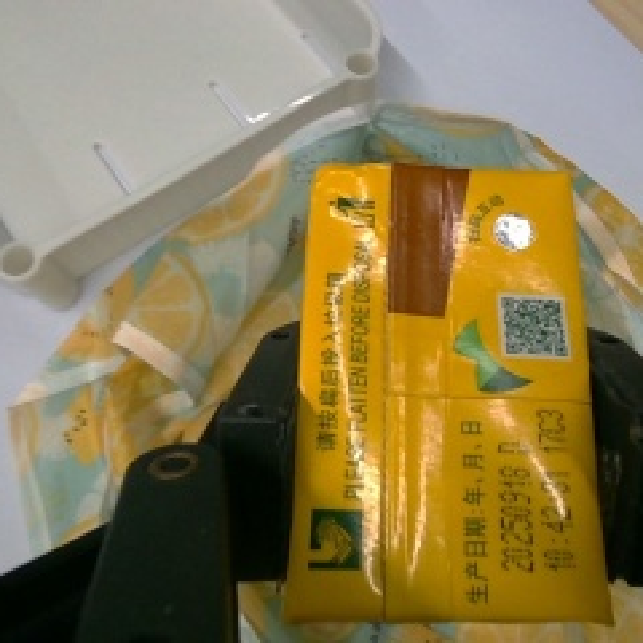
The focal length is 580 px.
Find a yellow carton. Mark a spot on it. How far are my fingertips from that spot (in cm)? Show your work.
Where the fingertips would meet: pixel (425, 355), depth: about 11.2 cm
Yellow carton: pixel (448, 523), depth: about 7.5 cm
Ahead = object depth - fingertip depth = 7.5 - 11.2 = -3.7 cm
Right of the fingertips: about 0.0 cm
Down from the fingertips: about 2.0 cm
Distance = sqrt(ahead^2 + right^2 + down^2) = sqrt((-3.7)^2 + 0.0^2 + 2.0^2) = 4.2 cm
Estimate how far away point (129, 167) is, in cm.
27.9
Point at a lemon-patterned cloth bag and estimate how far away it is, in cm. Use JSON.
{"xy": [127, 395], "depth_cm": 19.1}
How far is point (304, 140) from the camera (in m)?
0.210
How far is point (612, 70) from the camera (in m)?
0.318
